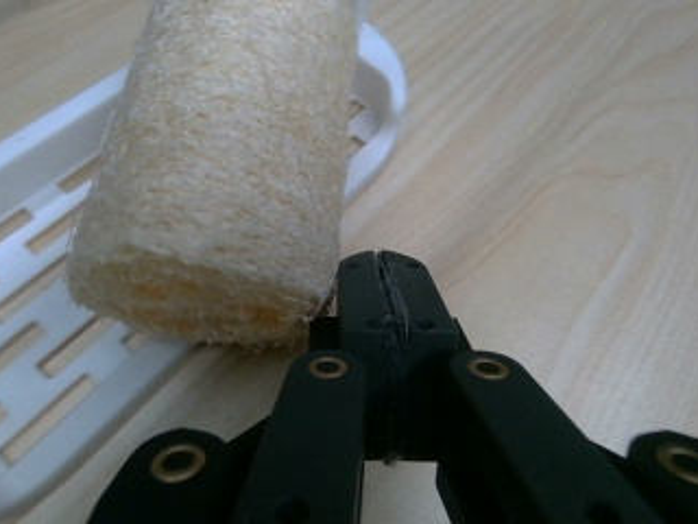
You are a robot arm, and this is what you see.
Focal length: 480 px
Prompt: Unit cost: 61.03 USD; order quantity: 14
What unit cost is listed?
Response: The listed unit cost is 61.03 USD.

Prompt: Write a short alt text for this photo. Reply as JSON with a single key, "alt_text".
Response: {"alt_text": "A black gripper with closed jaws beside a pale tan, fibrous roll resting on a white slotted tray"}

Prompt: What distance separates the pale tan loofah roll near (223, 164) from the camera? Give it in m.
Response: 0.082

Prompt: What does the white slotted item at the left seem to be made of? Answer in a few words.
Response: White plastic

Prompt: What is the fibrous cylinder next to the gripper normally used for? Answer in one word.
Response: Scrubbing

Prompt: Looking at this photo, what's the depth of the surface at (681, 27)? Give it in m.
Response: 0.192

